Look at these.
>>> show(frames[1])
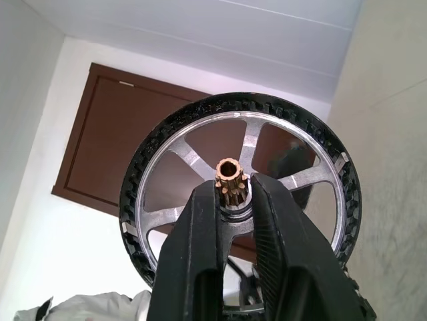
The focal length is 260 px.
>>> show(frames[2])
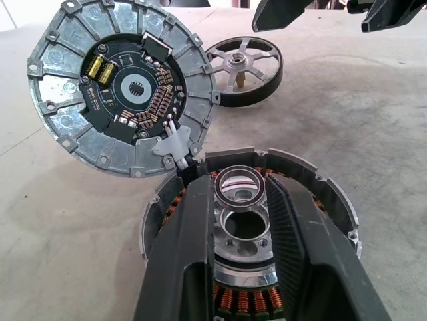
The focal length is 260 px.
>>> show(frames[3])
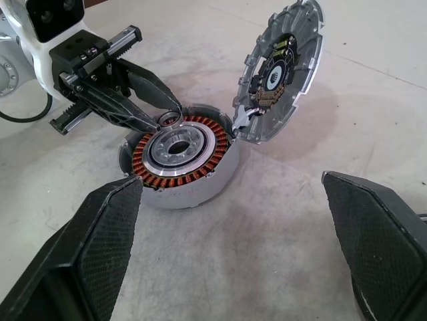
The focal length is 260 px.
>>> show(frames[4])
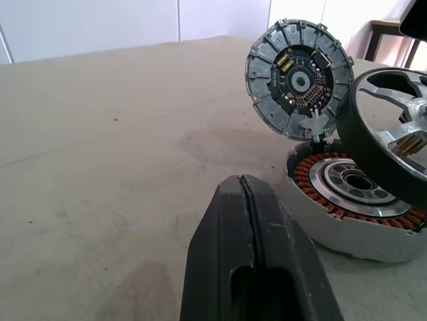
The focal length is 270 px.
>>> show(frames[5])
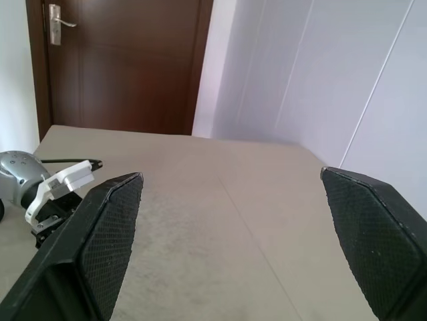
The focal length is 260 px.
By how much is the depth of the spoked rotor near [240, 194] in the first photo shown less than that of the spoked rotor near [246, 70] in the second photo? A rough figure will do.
14 cm
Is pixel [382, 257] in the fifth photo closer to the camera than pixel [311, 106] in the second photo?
Yes
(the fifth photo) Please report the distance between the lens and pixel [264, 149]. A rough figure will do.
87 cm
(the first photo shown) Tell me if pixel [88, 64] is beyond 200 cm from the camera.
No
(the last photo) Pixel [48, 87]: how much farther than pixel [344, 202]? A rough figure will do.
101 cm
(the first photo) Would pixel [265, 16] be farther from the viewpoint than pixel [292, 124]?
Yes
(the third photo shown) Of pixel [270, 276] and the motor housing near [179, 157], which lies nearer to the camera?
Pixel [270, 276]
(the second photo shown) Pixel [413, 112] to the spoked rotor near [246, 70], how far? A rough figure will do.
15 cm
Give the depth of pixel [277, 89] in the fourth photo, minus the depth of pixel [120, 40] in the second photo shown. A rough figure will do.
7 cm
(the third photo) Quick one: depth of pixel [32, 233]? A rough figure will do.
22 cm
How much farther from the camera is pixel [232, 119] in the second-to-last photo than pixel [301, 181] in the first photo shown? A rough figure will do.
18 cm
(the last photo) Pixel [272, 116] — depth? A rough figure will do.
102 cm
